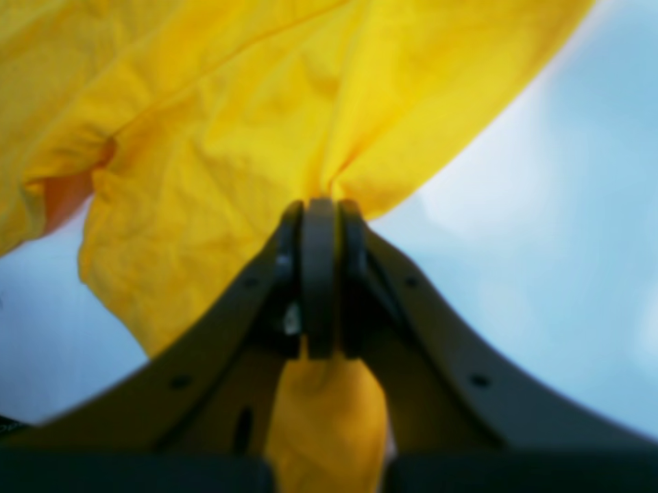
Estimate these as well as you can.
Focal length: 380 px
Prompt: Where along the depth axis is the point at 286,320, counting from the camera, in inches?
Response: 3.5

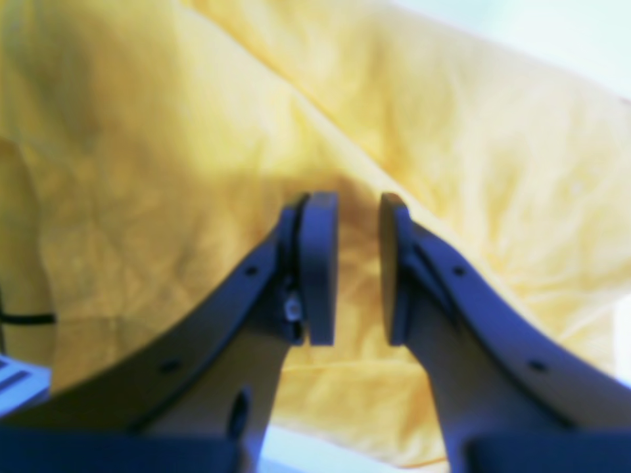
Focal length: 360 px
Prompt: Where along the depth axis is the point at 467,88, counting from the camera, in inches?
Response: 5.3

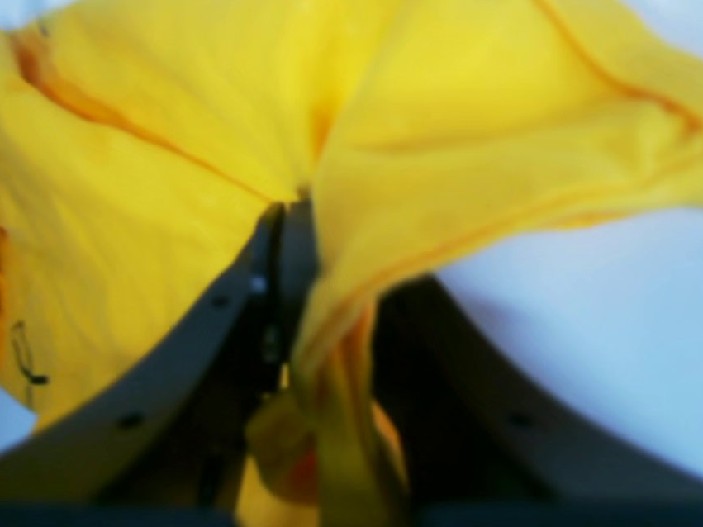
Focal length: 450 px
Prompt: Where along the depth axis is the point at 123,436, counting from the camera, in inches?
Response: 2.2

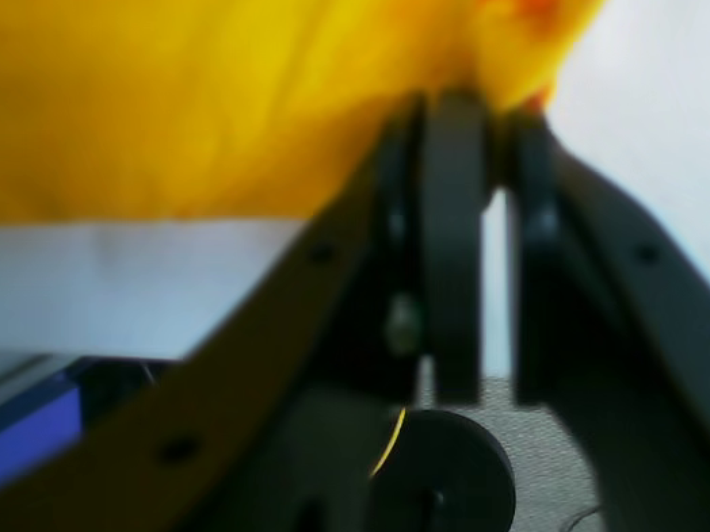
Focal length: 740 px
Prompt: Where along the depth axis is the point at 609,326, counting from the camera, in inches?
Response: 3.0

